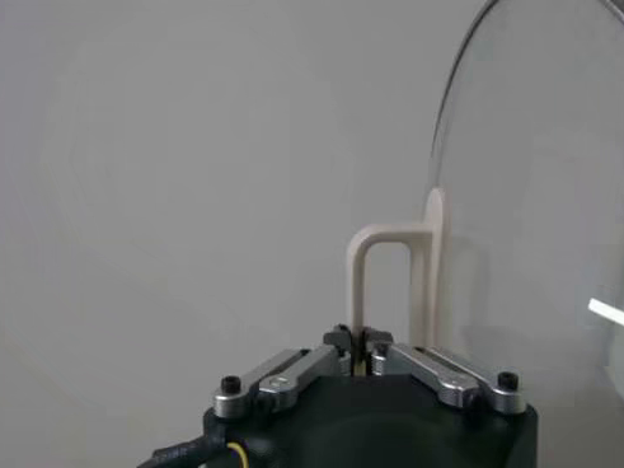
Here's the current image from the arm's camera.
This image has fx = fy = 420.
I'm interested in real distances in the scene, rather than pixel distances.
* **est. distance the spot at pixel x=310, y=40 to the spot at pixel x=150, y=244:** 0.37 m
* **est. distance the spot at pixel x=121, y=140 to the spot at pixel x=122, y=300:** 0.24 m
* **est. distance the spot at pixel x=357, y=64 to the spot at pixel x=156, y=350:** 0.53 m
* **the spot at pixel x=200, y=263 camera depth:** 0.63 m
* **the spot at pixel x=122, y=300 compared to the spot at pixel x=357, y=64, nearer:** The spot at pixel x=357, y=64
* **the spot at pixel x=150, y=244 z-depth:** 0.63 m
